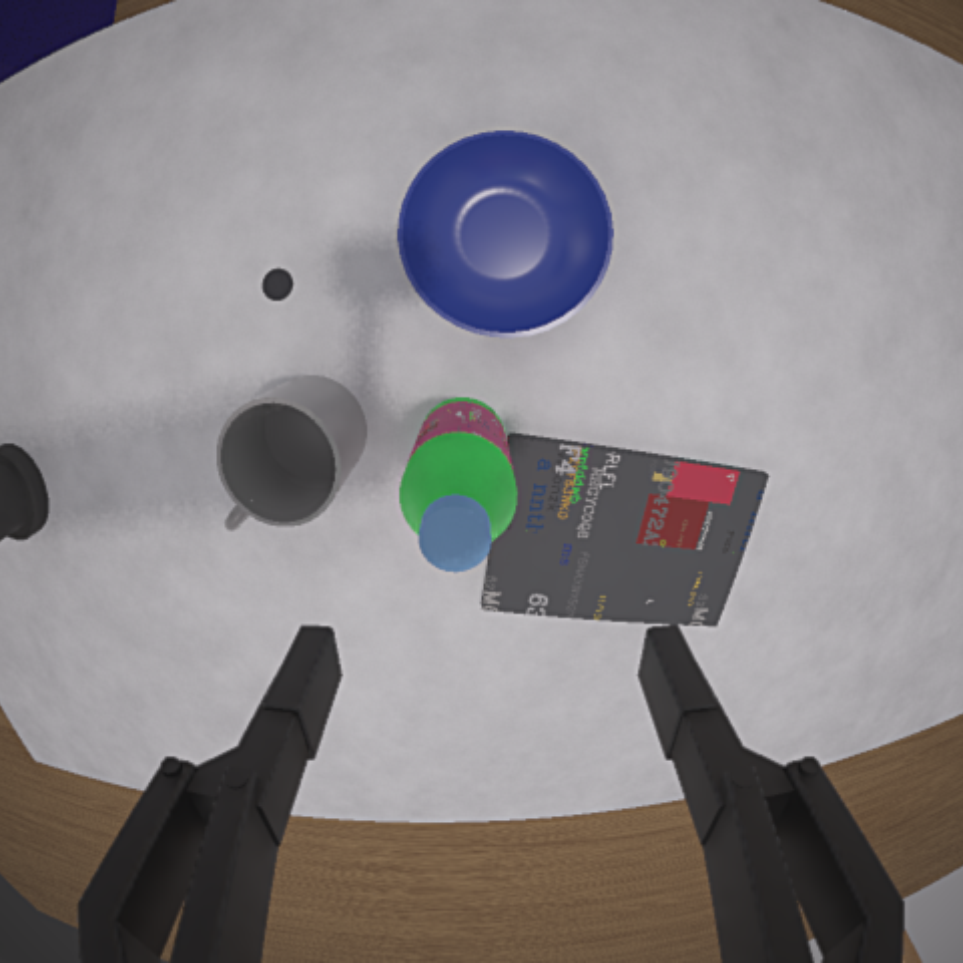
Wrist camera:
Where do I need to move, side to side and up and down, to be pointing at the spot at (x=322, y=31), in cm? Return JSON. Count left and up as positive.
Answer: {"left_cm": 11.4, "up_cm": 28.5}
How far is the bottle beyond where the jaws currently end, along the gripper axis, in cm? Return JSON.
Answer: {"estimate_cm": 10.8}
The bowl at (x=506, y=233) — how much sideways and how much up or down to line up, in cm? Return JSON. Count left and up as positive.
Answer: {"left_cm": -1.1, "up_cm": 12.6}
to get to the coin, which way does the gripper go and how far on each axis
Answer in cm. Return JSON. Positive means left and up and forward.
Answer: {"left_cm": 14.1, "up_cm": 10.1, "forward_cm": 23.5}
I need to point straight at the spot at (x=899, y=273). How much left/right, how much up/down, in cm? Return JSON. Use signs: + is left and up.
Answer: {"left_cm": -33.2, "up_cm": 13.3}
